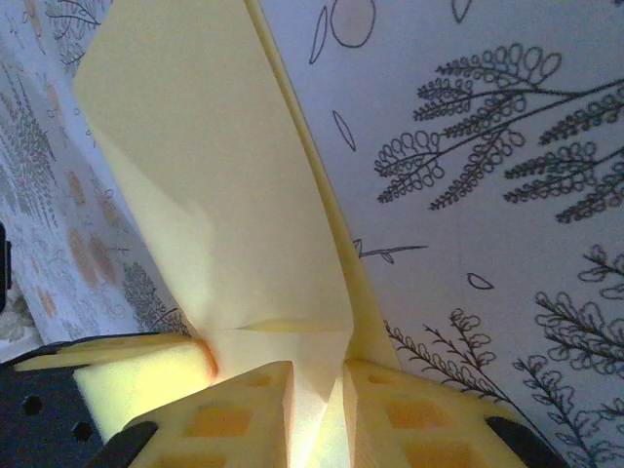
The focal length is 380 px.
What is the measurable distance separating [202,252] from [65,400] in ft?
0.188

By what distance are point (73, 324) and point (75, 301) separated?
0.049 metres

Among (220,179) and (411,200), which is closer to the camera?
(411,200)

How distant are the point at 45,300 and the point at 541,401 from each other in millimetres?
447

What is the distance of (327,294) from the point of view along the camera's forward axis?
0.089 metres

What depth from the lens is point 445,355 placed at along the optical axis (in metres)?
0.072

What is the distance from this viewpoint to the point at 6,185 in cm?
32.8

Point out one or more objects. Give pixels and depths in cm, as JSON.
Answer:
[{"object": "sheet", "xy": [214, 175], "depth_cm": 10.5}]

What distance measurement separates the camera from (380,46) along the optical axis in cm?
6.2

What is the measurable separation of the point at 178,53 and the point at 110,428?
10.8 centimetres

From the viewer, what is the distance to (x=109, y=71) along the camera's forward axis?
0.128 meters

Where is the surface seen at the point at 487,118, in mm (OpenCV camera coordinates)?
(25, -17, 54)

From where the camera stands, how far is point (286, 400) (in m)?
0.074

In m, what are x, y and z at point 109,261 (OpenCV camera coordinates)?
(-0.106, 0.014, 0.195)

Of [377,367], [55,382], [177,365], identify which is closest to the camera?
[377,367]

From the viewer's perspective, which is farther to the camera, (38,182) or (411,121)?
(38,182)

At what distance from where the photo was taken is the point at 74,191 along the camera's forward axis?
199 mm

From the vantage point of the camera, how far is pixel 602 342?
2.10 inches
